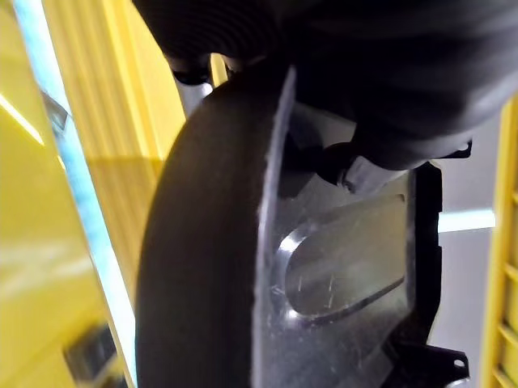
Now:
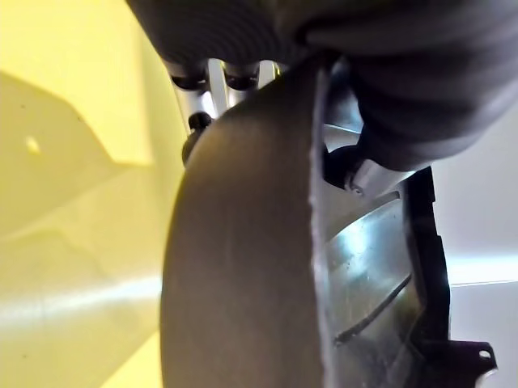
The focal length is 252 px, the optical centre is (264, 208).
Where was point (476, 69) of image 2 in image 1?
on the gripper
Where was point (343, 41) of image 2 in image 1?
on the gripper
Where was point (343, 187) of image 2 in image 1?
on the gripper
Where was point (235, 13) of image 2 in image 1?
on the gripper
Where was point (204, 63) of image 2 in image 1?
on the gripper
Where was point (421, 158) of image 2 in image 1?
on the gripper
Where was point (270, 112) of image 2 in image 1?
on the gripper
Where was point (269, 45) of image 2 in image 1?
on the gripper
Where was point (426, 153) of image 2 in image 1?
on the gripper
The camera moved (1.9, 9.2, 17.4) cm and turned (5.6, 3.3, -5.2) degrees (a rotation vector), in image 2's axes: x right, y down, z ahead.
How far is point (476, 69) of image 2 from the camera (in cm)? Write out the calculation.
Same point in image 1: it moves with the camera, so can't triangulate
Estimated depth: about 4.8 cm
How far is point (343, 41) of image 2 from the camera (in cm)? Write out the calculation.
Same point in image 1: it moves with the camera, so can't triangulate
Estimated depth: about 5.3 cm
